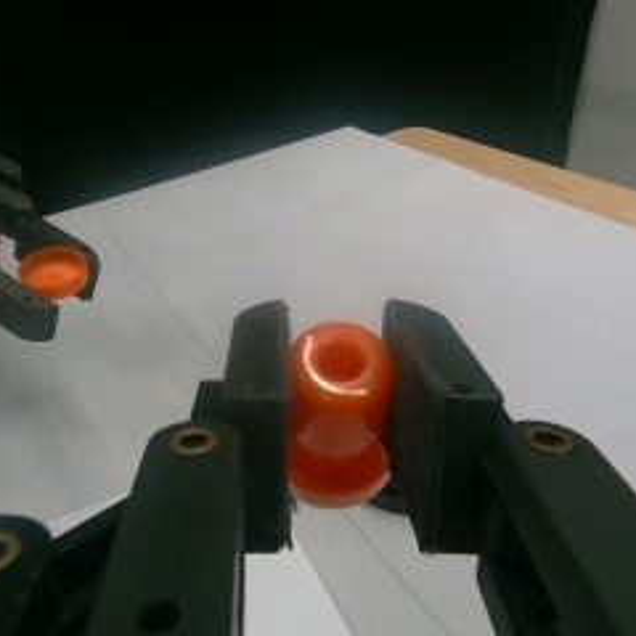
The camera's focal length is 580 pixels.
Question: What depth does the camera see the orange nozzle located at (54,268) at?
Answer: The range from the camera to the orange nozzle located at (54,268) is 9.0 inches.

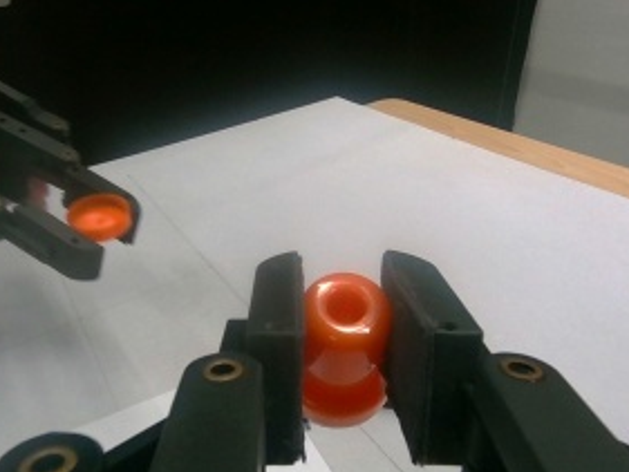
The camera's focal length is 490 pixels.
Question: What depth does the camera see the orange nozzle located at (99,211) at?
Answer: The range from the camera to the orange nozzle located at (99,211) is 8.4 inches.

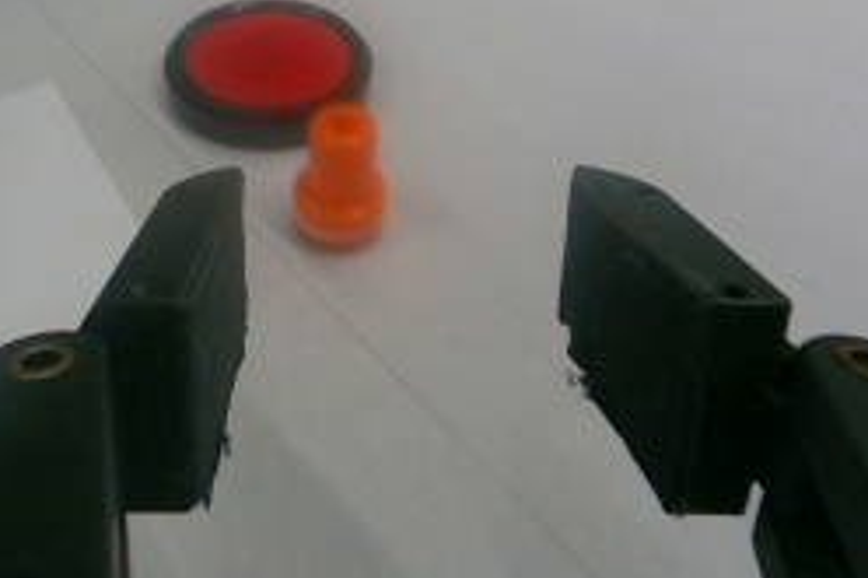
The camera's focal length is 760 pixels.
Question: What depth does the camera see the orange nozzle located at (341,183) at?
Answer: The range from the camera to the orange nozzle located at (341,183) is 7.8 inches.

